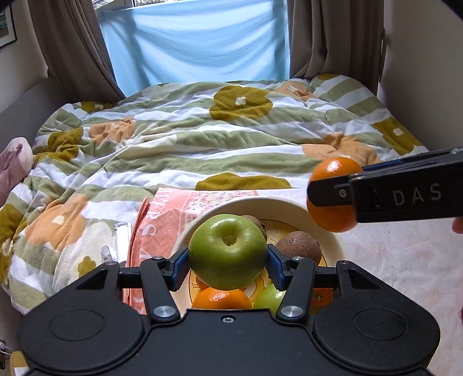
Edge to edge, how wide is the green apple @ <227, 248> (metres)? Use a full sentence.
The real width of the green apple @ <227, 248> is roughly 0.048 metres.
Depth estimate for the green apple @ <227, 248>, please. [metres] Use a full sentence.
Looking through the camera, the green apple @ <227, 248> is about 0.126 metres away.
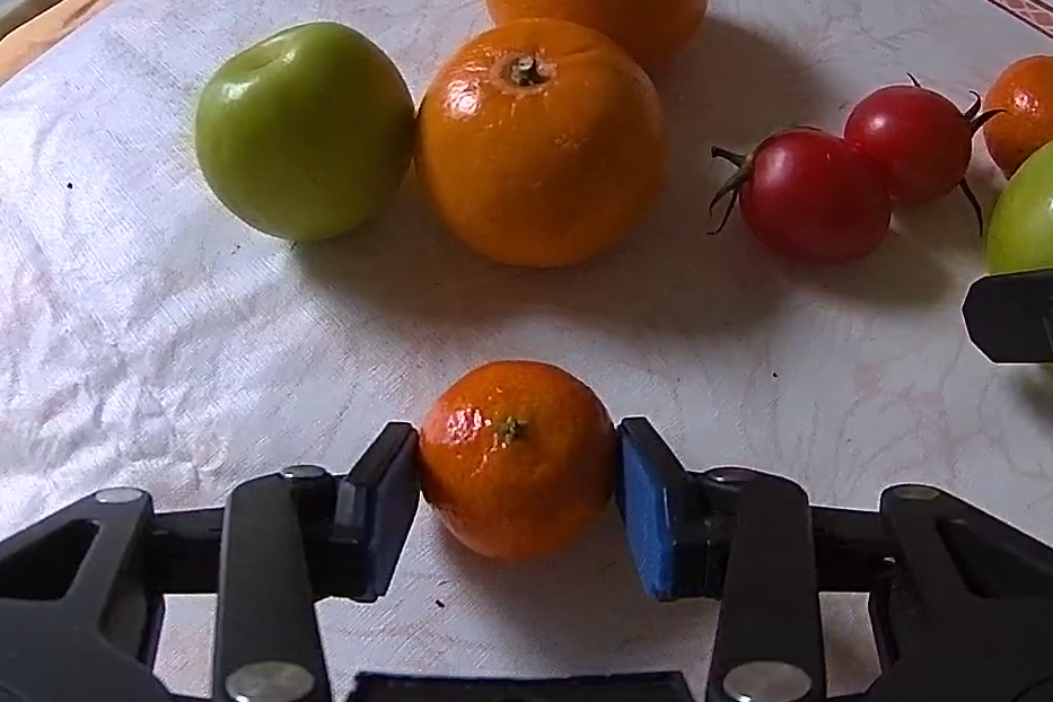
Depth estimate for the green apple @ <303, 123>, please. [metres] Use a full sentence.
Looking through the camera, the green apple @ <303, 123> is about 0.181 metres away.
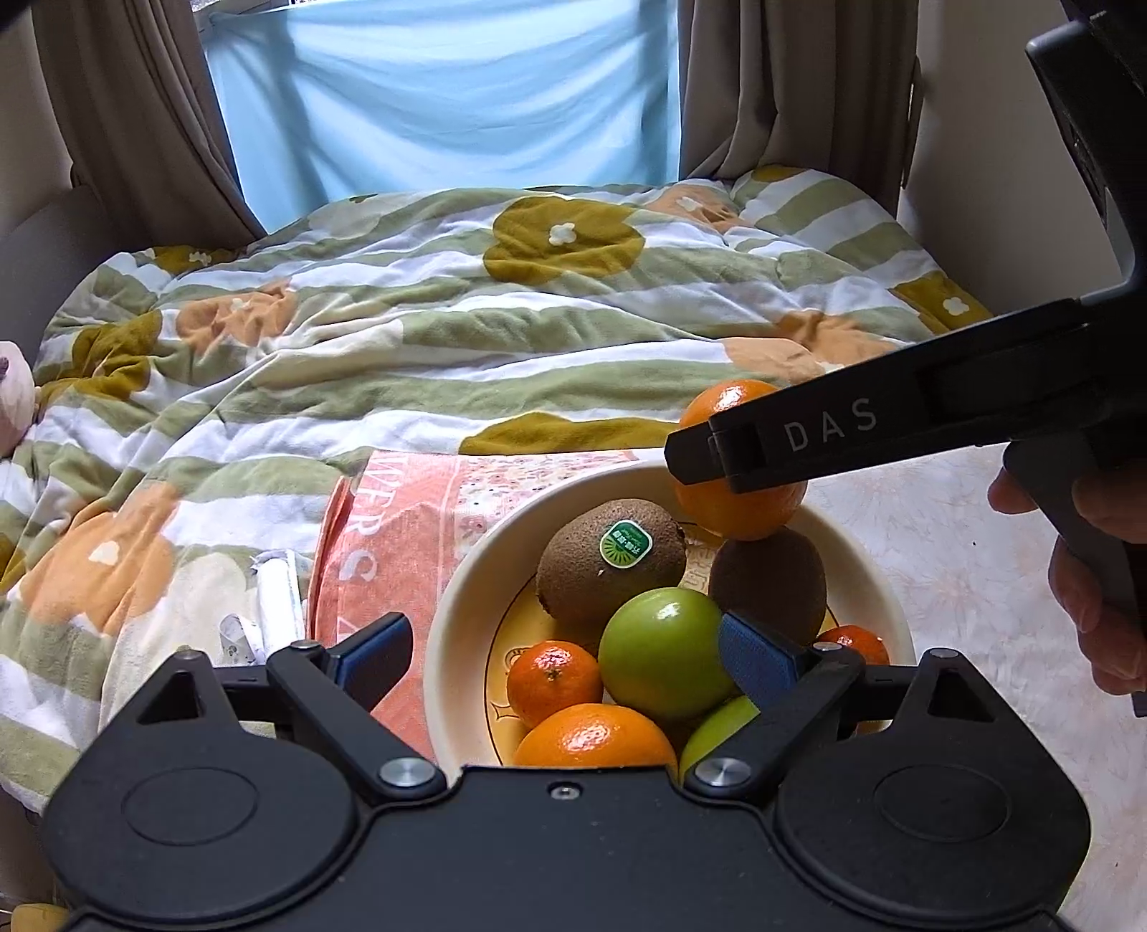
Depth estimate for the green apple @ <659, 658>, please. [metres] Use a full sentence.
Looking through the camera, the green apple @ <659, 658> is about 0.175 metres away.
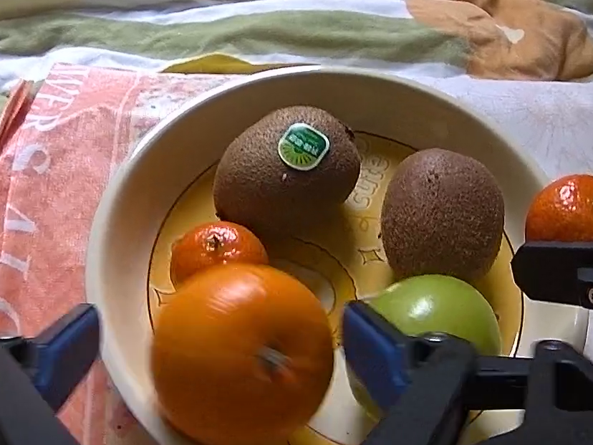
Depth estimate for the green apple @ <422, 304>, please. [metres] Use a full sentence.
Looking through the camera, the green apple @ <422, 304> is about 0.158 metres away.
